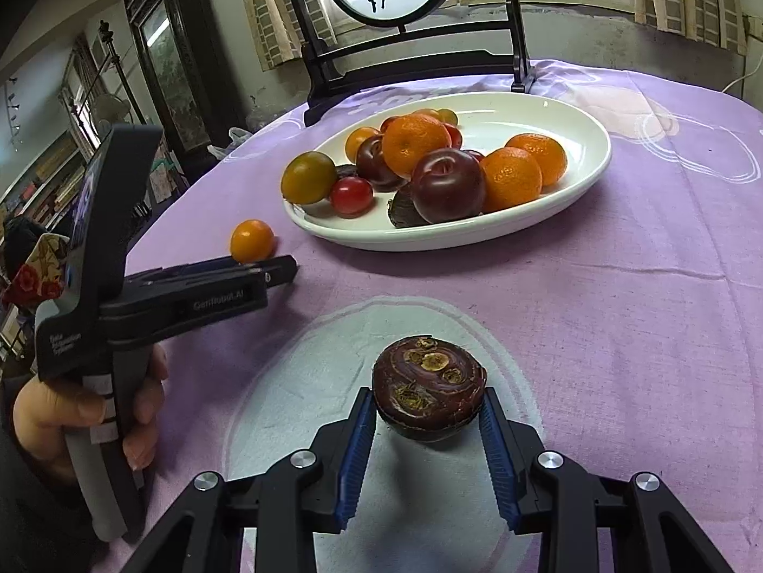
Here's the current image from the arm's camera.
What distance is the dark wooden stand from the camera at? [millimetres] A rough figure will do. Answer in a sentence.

The photo places the dark wooden stand at a depth of 402 mm.

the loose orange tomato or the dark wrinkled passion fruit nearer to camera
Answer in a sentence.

Of the loose orange tomato and the dark wrinkled passion fruit, the one in front from the camera's view is the dark wrinkled passion fruit.

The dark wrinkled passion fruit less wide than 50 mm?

yes

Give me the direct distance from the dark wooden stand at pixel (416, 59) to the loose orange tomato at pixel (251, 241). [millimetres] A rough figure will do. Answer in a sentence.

The 3D distance between the dark wooden stand and the loose orange tomato comes to 395 mm.

